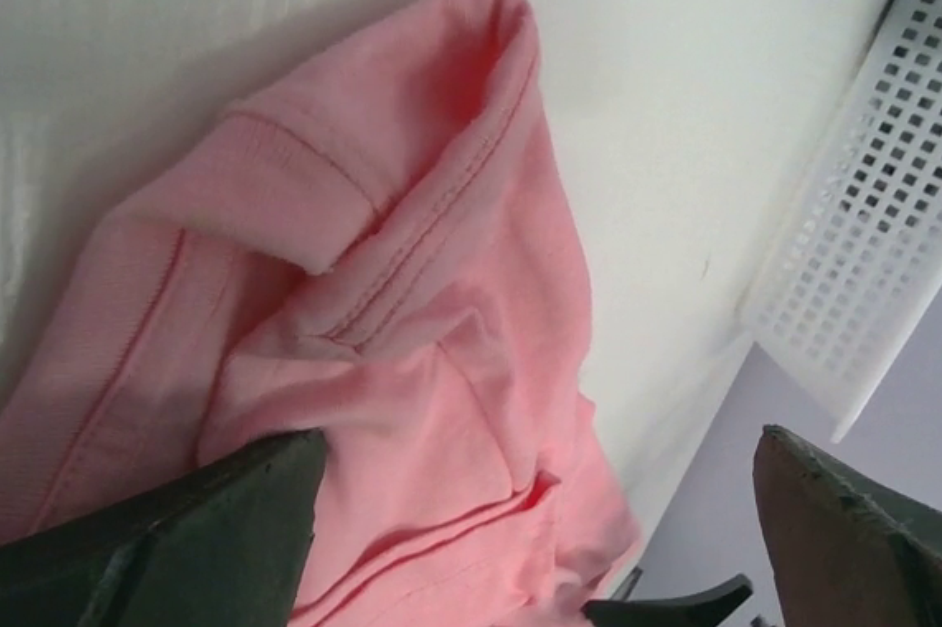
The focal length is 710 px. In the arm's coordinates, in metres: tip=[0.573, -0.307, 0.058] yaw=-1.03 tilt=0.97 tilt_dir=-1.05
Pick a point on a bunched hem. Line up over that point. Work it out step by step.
Bunched hem: at (409, 324)
Where the gripper would land: (446, 374)
Offset right in the picture ≈ -0.009 m
Offset up in the picture ≈ 0.029 m
Picture right, in the arm's axes = (cos(yaw), sin(yaw)) = (cos(-1.03), sin(-1.03)) = (0.515, -0.857)
Picture up, in the arm's axes = (-sin(yaw), cos(yaw)) = (0.857, 0.515)
Move = offset right × picture right + offset up × picture up = -0.009 × (0.515, -0.857) + 0.029 × (0.857, 0.515) = (0.020, 0.023) m
Goal = tip + move = (0.573, -0.307) + (0.020, 0.023) = (0.593, -0.284) m
Length of the move = √(0.020² + 0.023²) = 0.030 m
Already lined up (within 0.02 m)? 0.030 ≥ 0.02, so no
